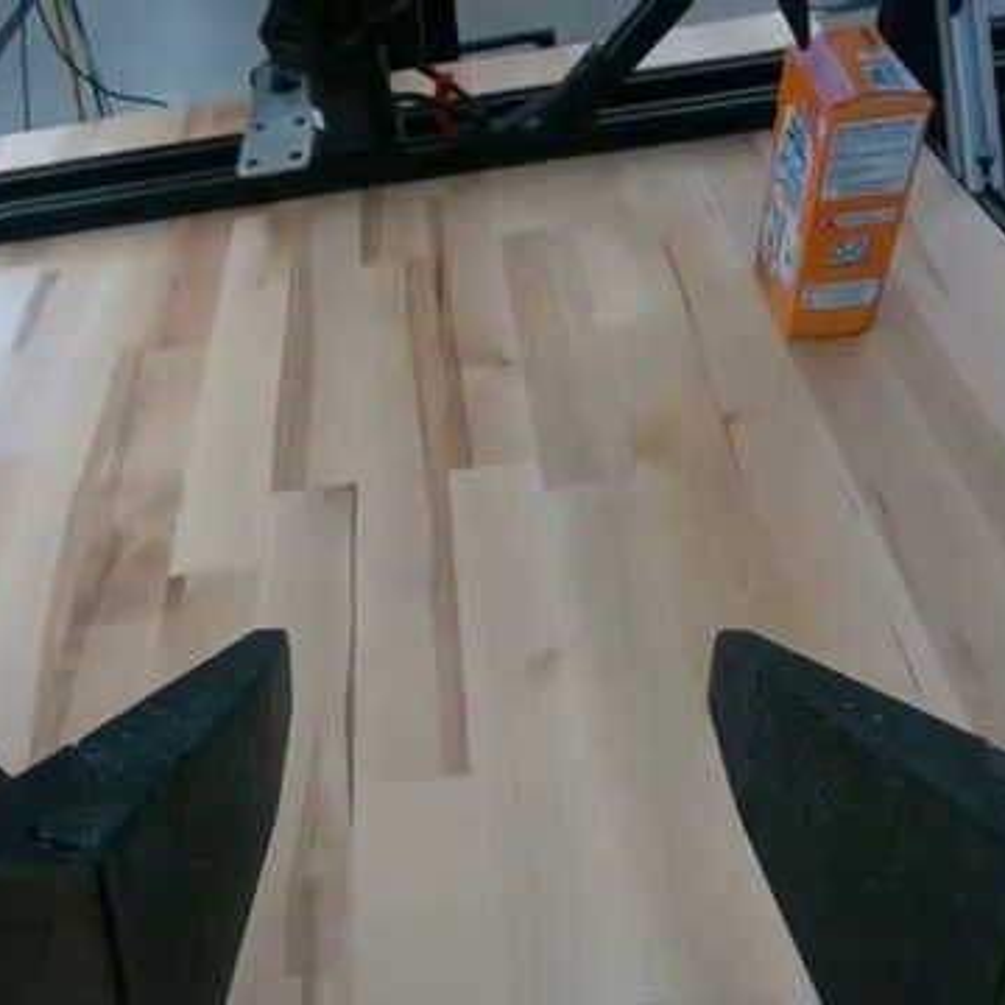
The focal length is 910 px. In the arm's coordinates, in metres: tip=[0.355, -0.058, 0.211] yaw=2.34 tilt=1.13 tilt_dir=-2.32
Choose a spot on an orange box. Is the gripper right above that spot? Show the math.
Orange box: at (855, 107)
Where the gripper would land: below the picture
Gap right in the picture ≈ 0.164 m
Gap up in the picture ≈ 0.320 m
Picture right, in the arm's axes = (cos(yaw), sin(yaw)) = (cos(2.34), sin(2.34)) = (-0.696, 0.718)
Picture up, in the arm's axes = (-sin(yaw), cos(yaw)) = (-0.718, -0.696)
Move = gap right · picture right + gap up · picture up = 0.164 · (-0.696, 0.718) + 0.320 · (-0.718, -0.696) = (-0.344, -0.105) m
Target = tip + move = (0.355, -0.058) + (-0.344, -0.105) = (0.011, -0.163) m
Length of the move = √((-0.344)² + (-0.105)²) = 0.360 m
Lined up (within 0.02 m)? 0.360 ≥ 0.02, so no
